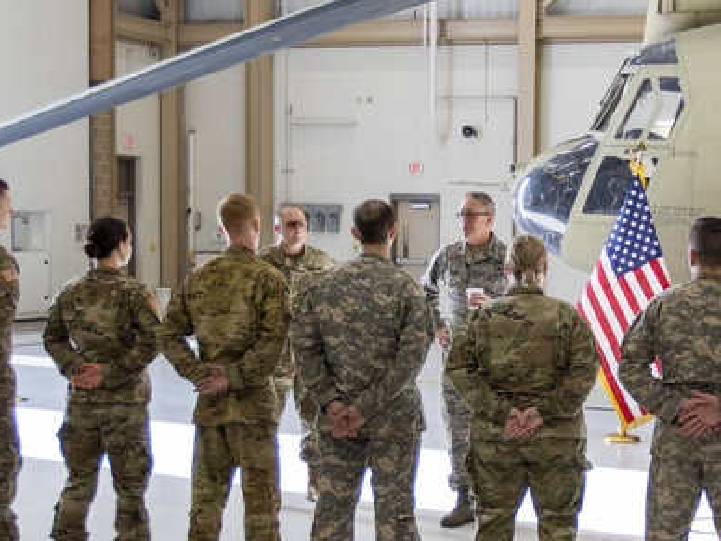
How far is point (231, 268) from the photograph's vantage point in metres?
6.24

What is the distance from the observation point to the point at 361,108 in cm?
2266

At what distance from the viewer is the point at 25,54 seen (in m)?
21.9

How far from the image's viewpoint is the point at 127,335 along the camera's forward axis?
6.39 metres

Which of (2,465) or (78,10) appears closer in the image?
(2,465)

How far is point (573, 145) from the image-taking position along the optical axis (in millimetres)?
11092

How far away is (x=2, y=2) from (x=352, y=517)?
55.8 feet

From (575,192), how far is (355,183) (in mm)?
11939

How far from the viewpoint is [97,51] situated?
23.0 meters

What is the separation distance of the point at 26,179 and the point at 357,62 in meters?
5.10

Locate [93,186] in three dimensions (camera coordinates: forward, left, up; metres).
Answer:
(23.18, 3.99, 1.24)

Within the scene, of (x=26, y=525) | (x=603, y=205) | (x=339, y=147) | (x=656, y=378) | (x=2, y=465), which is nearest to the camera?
(x=656, y=378)

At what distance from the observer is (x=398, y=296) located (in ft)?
19.3

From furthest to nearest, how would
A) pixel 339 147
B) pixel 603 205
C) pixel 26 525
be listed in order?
1. pixel 339 147
2. pixel 603 205
3. pixel 26 525

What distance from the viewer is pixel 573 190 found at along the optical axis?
10.9m

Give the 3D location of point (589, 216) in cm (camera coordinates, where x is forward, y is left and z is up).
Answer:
(1071, -168, 40)

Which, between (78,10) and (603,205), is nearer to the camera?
(603,205)

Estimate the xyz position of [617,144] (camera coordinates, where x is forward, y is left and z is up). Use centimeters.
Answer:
(1066, -188, 93)

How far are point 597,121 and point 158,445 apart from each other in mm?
4016

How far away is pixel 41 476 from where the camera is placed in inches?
371

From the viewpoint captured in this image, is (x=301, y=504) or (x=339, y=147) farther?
(x=339, y=147)

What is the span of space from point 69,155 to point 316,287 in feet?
56.7

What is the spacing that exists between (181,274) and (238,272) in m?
18.4
